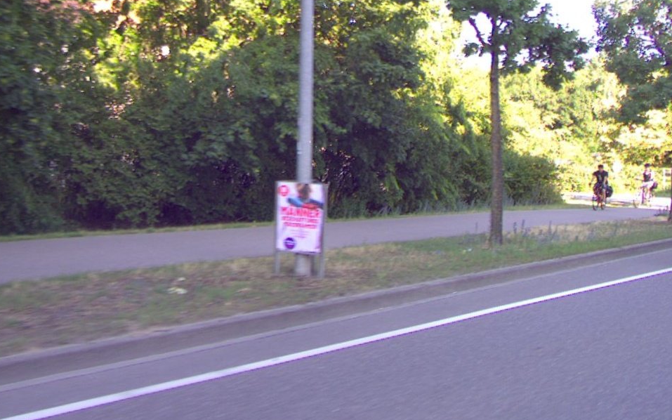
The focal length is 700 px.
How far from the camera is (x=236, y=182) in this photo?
20018 mm

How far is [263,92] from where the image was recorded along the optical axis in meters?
15.2

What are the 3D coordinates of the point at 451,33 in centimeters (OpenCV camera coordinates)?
(379, -573, 2398)

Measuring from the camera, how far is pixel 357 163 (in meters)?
23.1

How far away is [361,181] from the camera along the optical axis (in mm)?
23240

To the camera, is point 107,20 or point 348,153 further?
point 348,153

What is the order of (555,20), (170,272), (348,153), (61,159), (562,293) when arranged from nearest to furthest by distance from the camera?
(170,272), (562,293), (555,20), (61,159), (348,153)

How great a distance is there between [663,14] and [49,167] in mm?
17586

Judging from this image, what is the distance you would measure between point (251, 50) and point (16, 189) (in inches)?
258

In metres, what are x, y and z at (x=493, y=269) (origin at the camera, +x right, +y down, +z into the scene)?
(2.07, 0.76, 9.90)

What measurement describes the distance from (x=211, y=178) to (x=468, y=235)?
27.0 ft

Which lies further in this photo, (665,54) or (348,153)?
(348,153)

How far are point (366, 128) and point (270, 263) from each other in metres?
11.1

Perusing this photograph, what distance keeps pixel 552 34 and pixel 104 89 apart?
33.6 feet

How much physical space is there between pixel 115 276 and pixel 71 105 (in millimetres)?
8909

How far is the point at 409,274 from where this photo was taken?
29.6 feet

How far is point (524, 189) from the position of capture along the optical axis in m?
31.4

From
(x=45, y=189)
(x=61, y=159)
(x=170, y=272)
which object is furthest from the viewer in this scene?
(x=45, y=189)

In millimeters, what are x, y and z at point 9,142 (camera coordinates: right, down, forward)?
(-5757, -1121, 11607)

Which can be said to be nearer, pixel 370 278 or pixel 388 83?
pixel 370 278

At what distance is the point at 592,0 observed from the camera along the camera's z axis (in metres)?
21.2

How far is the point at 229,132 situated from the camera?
50.7 ft

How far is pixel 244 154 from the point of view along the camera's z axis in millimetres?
16193
